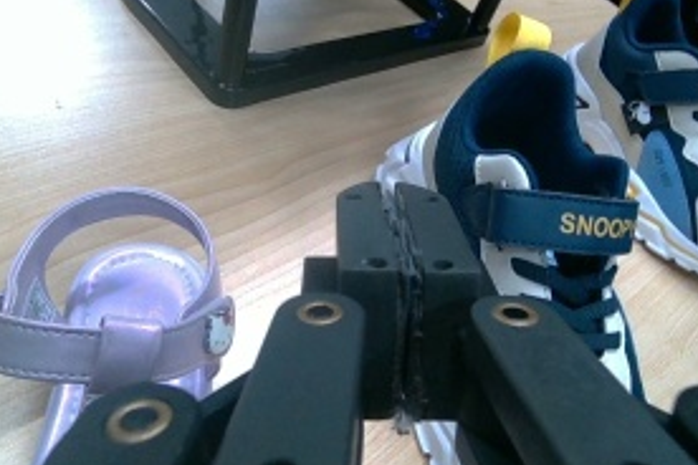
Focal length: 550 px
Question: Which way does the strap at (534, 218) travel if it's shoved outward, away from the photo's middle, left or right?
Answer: right

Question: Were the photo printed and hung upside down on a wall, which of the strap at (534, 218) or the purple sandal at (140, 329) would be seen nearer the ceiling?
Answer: the purple sandal

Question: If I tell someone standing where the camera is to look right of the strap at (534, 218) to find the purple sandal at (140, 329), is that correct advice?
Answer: no

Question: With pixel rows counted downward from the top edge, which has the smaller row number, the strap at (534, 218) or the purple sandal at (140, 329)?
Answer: the strap

